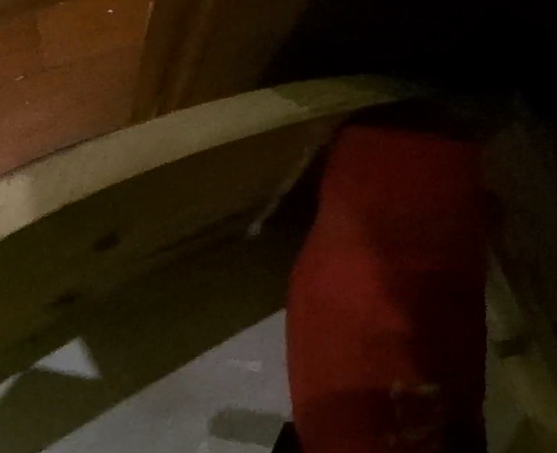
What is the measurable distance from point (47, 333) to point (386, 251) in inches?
3.94

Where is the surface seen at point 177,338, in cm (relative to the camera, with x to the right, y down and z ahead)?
(-3.2, 3.3, 12.9)

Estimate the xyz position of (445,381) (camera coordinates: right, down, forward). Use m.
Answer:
(0.036, 0.034, 0.087)

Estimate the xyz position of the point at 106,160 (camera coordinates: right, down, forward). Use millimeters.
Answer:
(-32, -13, 76)

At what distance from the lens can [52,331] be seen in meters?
0.12

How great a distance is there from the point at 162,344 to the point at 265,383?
35 mm

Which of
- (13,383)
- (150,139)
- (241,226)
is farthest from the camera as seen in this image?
(241,226)

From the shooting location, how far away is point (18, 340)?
11.1 centimetres

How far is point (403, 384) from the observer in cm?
8.8

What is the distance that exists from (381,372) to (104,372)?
0.08m

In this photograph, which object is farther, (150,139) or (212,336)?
(212,336)

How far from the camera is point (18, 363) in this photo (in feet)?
0.36

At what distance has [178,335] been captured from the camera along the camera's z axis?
0.13 m

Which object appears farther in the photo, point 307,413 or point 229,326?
point 229,326

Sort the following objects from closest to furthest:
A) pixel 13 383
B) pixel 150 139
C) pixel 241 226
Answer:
1. pixel 150 139
2. pixel 13 383
3. pixel 241 226

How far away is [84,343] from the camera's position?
0.12 meters

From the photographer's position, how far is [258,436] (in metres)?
0.12

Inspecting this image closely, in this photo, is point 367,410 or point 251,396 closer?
point 367,410

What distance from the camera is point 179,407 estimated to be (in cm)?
12.1

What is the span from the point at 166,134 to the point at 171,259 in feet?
0.19

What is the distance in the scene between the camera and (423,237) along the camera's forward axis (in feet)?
0.31

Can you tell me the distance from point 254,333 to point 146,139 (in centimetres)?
7.9

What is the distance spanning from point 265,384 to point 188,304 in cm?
3.5
